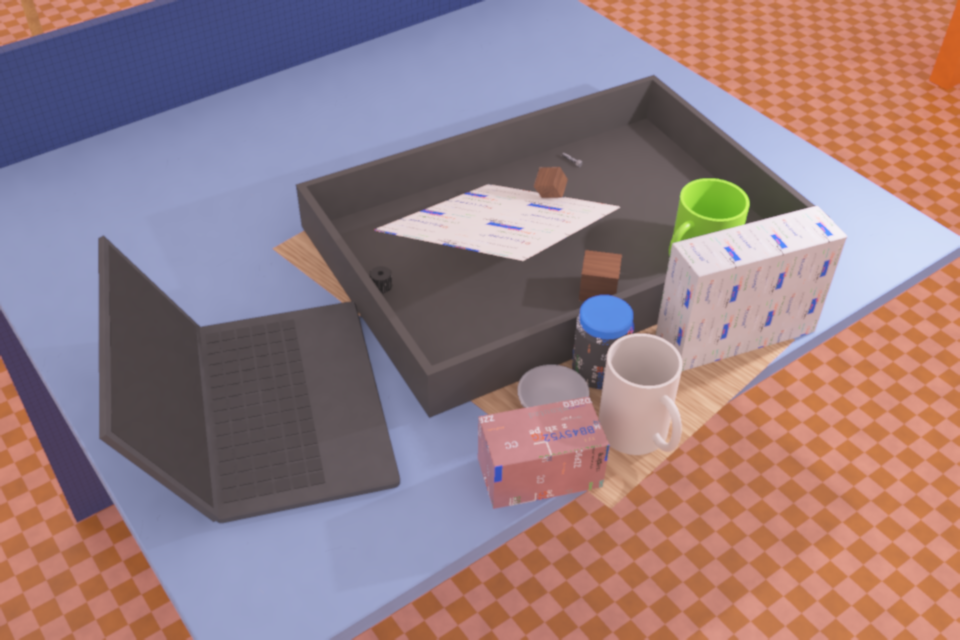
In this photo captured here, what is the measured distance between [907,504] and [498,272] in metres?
1.232

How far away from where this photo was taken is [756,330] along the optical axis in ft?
4.225

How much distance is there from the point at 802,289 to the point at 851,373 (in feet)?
4.149

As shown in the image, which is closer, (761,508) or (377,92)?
(377,92)

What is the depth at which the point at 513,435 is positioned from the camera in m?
1.116

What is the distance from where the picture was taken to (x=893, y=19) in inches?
142.16

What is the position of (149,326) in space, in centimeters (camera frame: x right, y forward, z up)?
(-37.5, 118.1, -0.7)

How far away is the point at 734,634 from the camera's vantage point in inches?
76.85

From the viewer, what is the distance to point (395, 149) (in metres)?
1.612

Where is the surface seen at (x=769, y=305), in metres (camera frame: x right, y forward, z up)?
(0.351, 1.262, 0.018)

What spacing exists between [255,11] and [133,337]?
0.745 metres

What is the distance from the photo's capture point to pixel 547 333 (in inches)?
48.81

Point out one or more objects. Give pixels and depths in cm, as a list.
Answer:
- gear [381, 278]: 136.3 cm

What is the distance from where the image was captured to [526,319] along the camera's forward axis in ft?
4.416

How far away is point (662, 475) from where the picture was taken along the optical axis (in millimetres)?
2212

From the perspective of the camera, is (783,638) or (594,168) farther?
(783,638)

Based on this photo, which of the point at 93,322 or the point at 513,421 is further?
the point at 93,322

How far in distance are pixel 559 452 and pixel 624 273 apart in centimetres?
38.7
